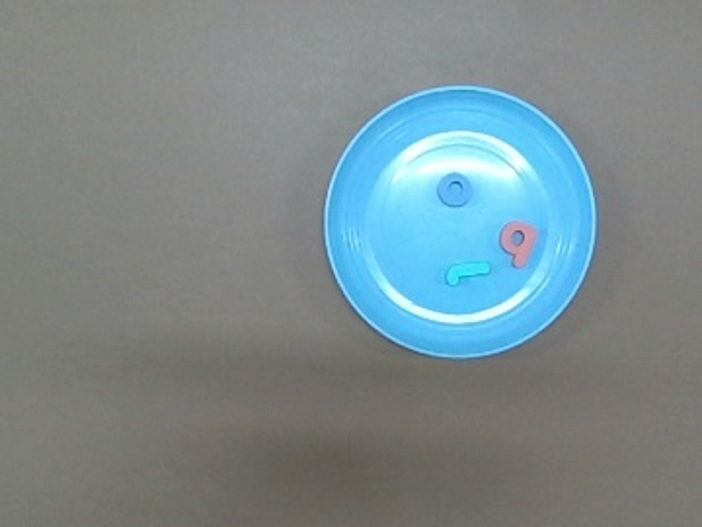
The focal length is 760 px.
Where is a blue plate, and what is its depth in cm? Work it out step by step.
Position in the image: (387, 278)
Endpoints: (461, 86), (461, 358)
Span in pixels = 358 − 86 = 272 px
Actual span ≈ 19.9 cm
Depth = focal length × actual span ÷ span in pixels = 760 × 19.9 ÷ 272 = 55.6 cm
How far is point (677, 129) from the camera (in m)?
0.572
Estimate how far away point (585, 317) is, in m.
0.587
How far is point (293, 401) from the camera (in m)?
0.588
